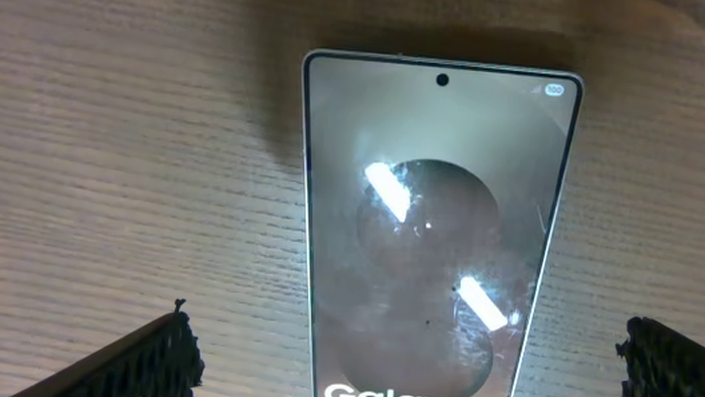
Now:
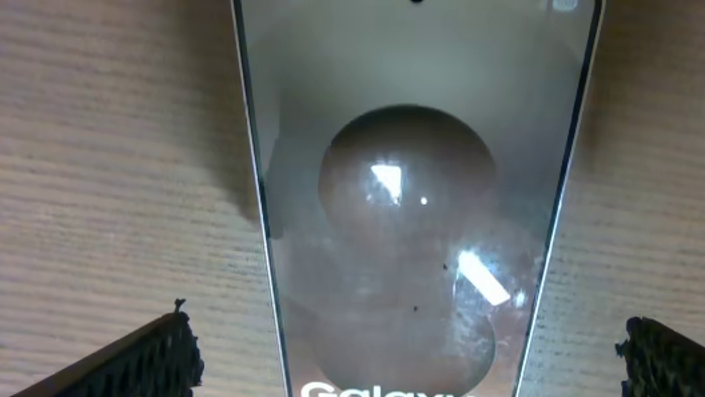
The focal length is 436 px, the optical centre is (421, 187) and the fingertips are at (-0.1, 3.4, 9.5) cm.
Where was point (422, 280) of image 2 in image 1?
[435, 298]
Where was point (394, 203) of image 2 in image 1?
[416, 235]
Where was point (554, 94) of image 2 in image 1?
[546, 156]
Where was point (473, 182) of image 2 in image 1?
[480, 221]
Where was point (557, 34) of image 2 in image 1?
[547, 112]
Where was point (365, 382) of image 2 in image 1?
[380, 386]
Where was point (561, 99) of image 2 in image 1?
[550, 161]
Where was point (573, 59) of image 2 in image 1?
[559, 132]
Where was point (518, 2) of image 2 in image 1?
[519, 88]
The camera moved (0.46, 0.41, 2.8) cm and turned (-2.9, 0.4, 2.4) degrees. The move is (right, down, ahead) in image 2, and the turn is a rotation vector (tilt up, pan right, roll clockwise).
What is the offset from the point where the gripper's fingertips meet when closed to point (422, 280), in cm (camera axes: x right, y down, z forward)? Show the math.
In image 1: (435, 298)
Lens distortion: small
Without the rotation = (435, 298) rotated by (2.9, -0.4, -2.4) degrees = (436, 274)
Parallax in x = 436 - 422 = 14 px
Pixels from centre = 436 - 421 = 15 px
Depth = (focal length * move right - pixels from centre * move ahead) / parallax = (436 * 0.46 - 15 * 2.8) / 14 = (200.56 - 42) / 14 = 158.56 / 14 = 11.3 cm
Right of the camera = (x - centre x) * depth / focal length = (422 - 421) * 11.3 / 436 = 0.0 cm
Down from the camera = (y - centre y) * depth / focal length = (280 - 187) * 11.3 / 436 = 2.4 cm
From the fingertips = (right, down, depth) - fingertips = (0.0, 2.4, 11.3) - (-0.1, 3.4, 9.5) = (0.1, -1.0, 1.8) cm
Between the fingers? no
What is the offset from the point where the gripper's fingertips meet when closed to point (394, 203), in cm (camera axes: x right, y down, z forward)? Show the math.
In image 1: (416, 235)
Lens distortion: small
Without the rotation = (416, 235) rotated by (2.9, -0.4, -2.4) degrees = (415, 213)
Parallax in x = 415 - 394 = 21 px
Pixels from centre = 415 - 421 = -6 px
Depth = (focal length * move right - pixels from centre * move ahead) / parallax = (436 * 0.46 - (-6) * 2.8) / 21 = (200.56 - (-16.8)) / 21 = 217.36 / 21 = 10.4 cm
Right of the camera = (x - centre x) * depth / focal length = (394 - 421) * 10.4 / 436 = -0.6 cm
Down from the camera = (y - centre y) * depth / focal length = (203 - 187) * 10.4 / 436 = 0.4 cm
From the fingertips = (right, down, depth) - fingertips = (-0.6, 0.4, 10.4) - (-0.1, 3.4, 9.5) = (-0.5, -3.0, 0.9) cm
Between the fingers? no
